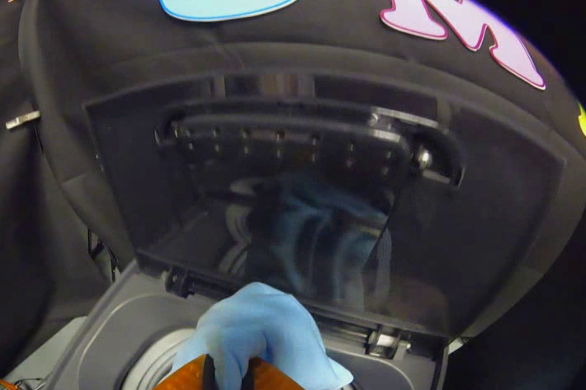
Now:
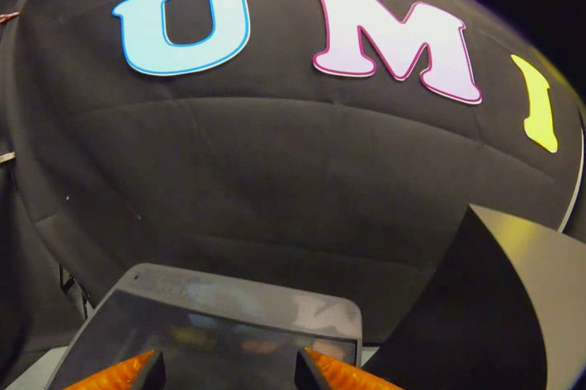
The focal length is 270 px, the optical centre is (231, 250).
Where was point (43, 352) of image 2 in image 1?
[66, 321]
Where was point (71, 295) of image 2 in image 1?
[99, 261]
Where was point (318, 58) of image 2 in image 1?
[386, 14]
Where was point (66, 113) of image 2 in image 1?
[96, 65]
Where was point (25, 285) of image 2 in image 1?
[49, 251]
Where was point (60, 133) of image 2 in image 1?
[89, 88]
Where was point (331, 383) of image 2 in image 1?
on the gripper
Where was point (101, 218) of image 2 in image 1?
[135, 178]
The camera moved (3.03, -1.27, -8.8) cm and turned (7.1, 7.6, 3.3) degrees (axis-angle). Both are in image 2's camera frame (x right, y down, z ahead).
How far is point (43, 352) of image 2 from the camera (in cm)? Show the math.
Same point in image 1: (66, 321)
Lens distortion: too large to triangulate
Depth ≈ 107.5 cm
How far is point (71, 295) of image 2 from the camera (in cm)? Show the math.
Same point in image 1: (99, 261)
Lens distortion: too large to triangulate
Depth ≈ 110.5 cm
